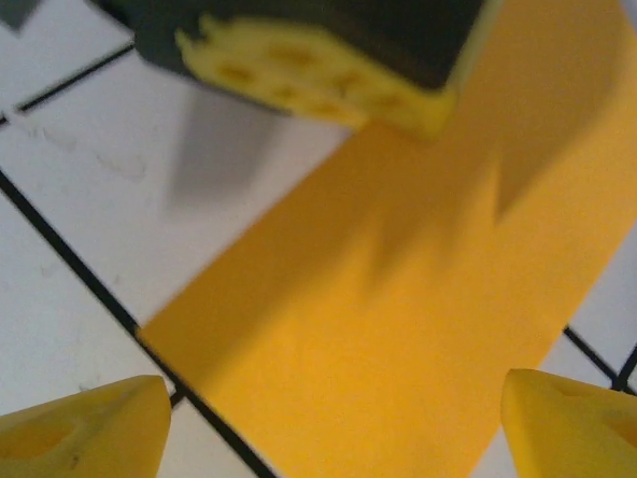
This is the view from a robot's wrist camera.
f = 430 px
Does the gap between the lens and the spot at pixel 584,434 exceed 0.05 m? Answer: yep
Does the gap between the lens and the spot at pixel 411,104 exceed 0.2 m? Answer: nope
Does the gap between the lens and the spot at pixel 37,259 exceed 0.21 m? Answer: nope
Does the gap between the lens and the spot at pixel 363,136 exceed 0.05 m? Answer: yep
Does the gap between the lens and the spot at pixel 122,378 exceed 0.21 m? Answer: nope
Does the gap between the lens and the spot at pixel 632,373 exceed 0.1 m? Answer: yep
